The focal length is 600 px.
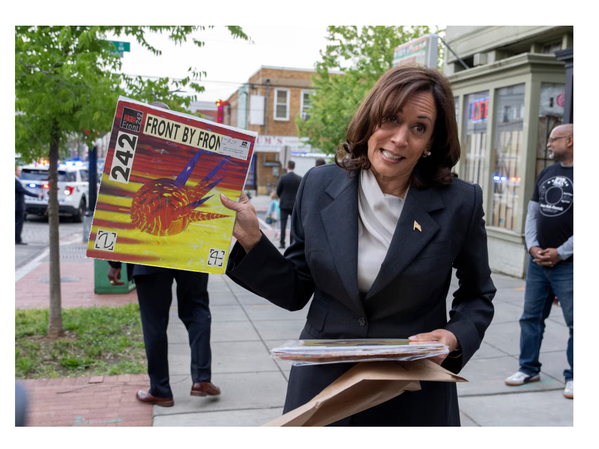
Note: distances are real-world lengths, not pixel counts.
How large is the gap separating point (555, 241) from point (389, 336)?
12.0 feet

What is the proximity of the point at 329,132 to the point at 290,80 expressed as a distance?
17.0m

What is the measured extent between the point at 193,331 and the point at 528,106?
7.84m

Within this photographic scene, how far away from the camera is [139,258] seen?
1.83m

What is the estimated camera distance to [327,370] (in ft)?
6.86

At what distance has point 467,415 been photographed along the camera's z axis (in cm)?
478

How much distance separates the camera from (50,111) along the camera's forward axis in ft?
19.6

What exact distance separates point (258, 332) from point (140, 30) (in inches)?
145

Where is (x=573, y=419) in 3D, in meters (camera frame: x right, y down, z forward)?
(2.09, 1.49, 4.63)

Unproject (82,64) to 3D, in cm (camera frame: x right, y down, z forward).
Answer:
(-206, -151, 571)

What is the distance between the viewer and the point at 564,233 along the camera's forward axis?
16.8ft

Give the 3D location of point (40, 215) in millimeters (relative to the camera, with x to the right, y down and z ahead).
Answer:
(-9365, -313, 21794)

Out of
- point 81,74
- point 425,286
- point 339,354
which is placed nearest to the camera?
point 339,354

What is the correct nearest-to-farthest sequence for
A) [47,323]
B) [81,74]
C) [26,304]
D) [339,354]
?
[339,354] → [81,74] → [47,323] → [26,304]

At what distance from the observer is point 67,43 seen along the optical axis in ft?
20.1

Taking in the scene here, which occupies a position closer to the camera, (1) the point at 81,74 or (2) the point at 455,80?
(1) the point at 81,74

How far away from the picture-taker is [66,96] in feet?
19.3

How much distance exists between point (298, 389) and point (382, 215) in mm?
685

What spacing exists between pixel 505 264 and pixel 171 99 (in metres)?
7.25

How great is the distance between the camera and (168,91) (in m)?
6.54

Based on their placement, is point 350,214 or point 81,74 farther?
point 81,74

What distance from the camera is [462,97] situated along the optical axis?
42.2 feet

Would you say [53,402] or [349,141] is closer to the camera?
[349,141]
